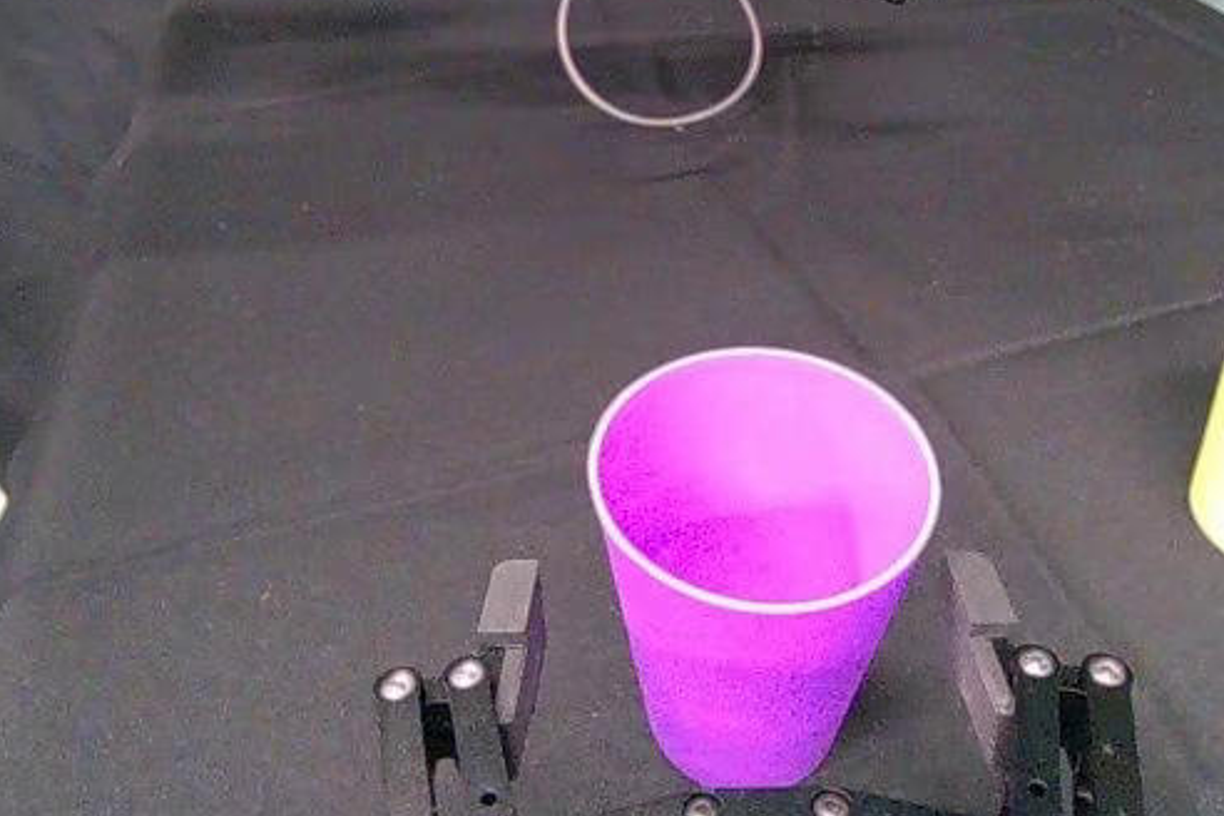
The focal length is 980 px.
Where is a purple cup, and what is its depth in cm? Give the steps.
Pixel: (765, 486)
Edge pixels: (730, 348), (830, 744)
Apparent size = √((830 − 730)² + (744 − 348)²) = 408 px
Physical size ≈ 8.5 cm
Depth = focal length × physical size / apparent size = 980 × 8.5 / 408 = 20.4 cm
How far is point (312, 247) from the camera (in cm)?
37.5
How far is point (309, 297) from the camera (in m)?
0.35
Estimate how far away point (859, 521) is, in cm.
21.0
